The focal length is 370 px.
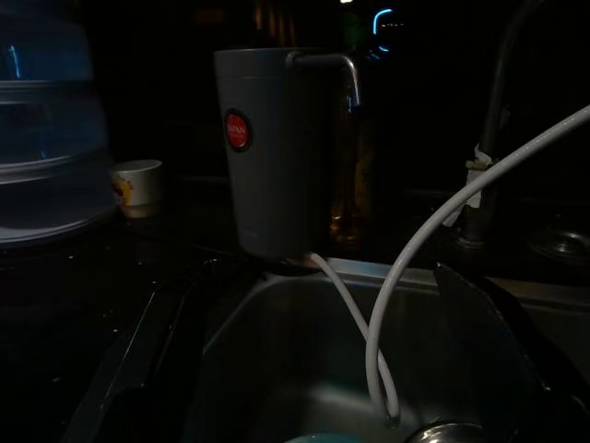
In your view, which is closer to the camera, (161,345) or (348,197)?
(161,345)

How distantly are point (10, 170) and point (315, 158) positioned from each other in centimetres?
40.4

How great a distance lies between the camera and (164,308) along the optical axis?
0.075 metres

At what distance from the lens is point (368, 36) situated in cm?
43.5

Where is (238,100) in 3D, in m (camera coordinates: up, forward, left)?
(0.125, 0.401, 0.062)

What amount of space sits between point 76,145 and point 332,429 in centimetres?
53.1

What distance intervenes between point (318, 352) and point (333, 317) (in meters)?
0.054

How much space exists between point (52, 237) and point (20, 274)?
0.302 feet

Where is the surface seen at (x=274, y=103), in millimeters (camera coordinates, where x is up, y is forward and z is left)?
(118, 391, 23)

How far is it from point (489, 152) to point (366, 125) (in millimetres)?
141

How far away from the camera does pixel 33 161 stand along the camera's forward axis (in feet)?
1.656

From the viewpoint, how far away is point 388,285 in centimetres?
33.7

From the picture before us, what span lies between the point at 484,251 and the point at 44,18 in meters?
0.636

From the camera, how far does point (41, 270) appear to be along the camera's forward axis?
0.457 meters

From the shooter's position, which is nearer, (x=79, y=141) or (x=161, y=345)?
(x=161, y=345)

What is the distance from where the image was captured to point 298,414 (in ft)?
1.583

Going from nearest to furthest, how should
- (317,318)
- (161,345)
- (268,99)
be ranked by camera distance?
(161,345), (268,99), (317,318)

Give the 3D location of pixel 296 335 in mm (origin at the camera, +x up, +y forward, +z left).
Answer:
(-150, 473, 0)

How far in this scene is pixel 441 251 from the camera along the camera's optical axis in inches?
18.14

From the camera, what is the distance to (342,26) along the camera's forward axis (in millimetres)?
448

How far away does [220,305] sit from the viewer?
15.99 inches

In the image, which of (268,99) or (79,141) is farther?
(79,141)

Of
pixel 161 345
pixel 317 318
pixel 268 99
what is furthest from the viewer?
pixel 317 318
